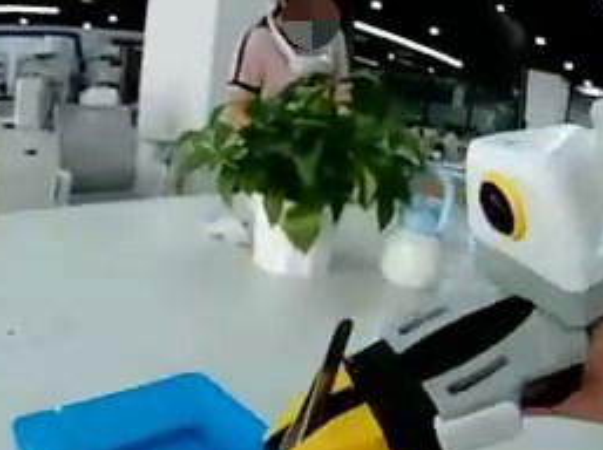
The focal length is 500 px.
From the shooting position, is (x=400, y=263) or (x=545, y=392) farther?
(x=400, y=263)

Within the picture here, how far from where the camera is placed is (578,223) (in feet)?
0.504

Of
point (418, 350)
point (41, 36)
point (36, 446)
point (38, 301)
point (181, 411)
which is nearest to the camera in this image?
point (418, 350)

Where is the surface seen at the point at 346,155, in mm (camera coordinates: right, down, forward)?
(66, -100, 714)

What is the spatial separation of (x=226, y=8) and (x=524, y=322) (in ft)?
9.698

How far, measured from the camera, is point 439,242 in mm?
803

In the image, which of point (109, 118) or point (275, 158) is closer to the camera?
point (275, 158)

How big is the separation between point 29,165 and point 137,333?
6.936 feet

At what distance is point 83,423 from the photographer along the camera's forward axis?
326 mm

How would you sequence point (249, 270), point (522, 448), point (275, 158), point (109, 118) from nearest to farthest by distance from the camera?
point (522, 448), point (275, 158), point (249, 270), point (109, 118)

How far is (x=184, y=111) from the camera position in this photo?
9.891ft

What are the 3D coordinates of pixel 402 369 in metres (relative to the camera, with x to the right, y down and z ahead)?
(0.043, 0.058, 0.194)

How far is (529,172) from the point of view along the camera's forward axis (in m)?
0.163

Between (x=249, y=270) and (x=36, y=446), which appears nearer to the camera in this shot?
(x=36, y=446)

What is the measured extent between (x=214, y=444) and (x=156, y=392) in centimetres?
6.8

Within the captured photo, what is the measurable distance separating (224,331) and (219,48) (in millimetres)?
2555

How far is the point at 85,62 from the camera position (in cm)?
494.6

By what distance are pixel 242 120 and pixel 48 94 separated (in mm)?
2561

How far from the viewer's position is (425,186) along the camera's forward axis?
2.622ft

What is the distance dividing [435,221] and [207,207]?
0.592 meters

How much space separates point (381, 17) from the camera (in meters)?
4.994

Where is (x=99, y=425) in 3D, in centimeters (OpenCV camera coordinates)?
(-15.4, 15.5, 33.7)

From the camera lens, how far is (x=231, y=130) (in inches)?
30.61
